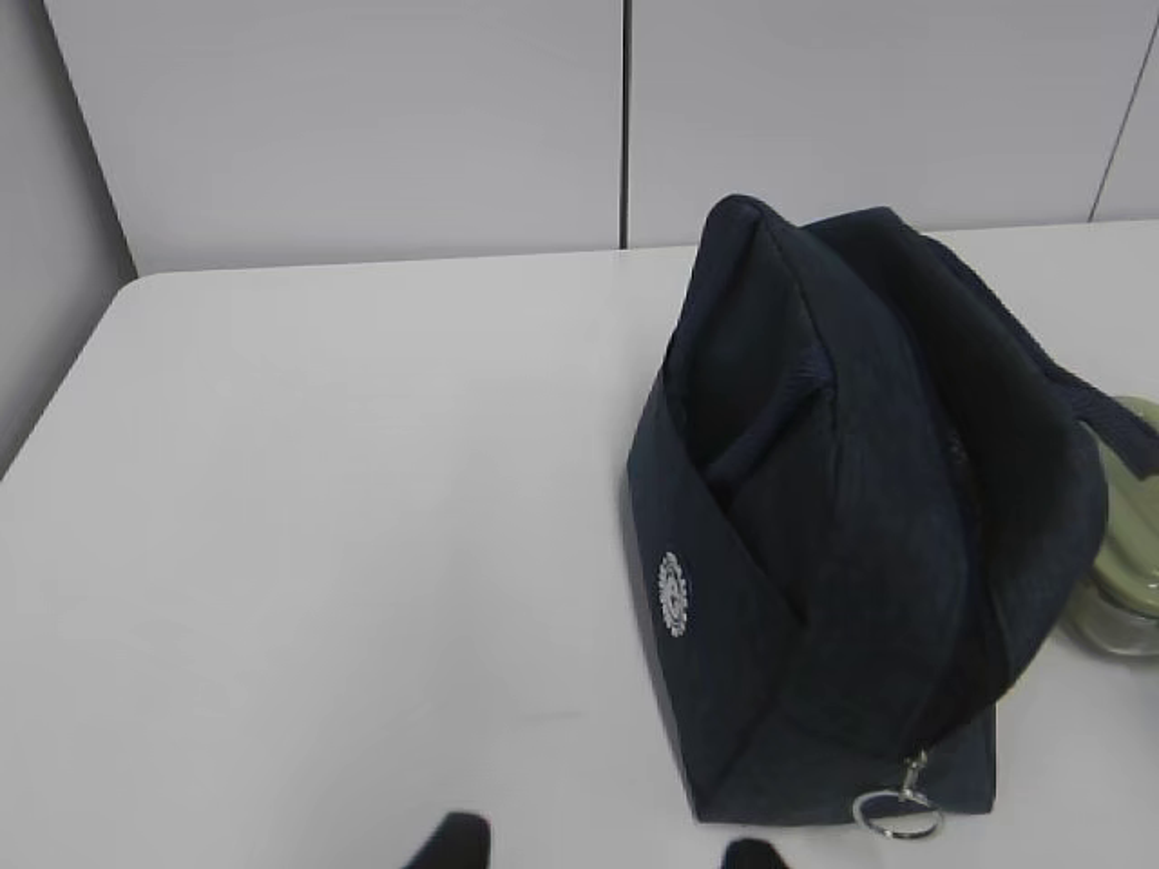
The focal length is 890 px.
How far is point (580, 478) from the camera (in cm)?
45.0
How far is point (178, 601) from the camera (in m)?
0.40
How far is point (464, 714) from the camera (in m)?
0.36
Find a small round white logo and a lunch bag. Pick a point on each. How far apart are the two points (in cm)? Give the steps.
Small round white logo: pixel (674, 591), depth ≈ 34.4 cm
Lunch bag: pixel (852, 525), depth ≈ 25.1 cm
Offset in the image plane ≈ 5.5 cm
Depth offset = 34.4 - 25.1 = 9.3 cm
Straight-line distance = sqrt(offset in the image plane^2 + depth offset^2) = sqrt(5.5^2 + 9.3^2) = 10.8 cm
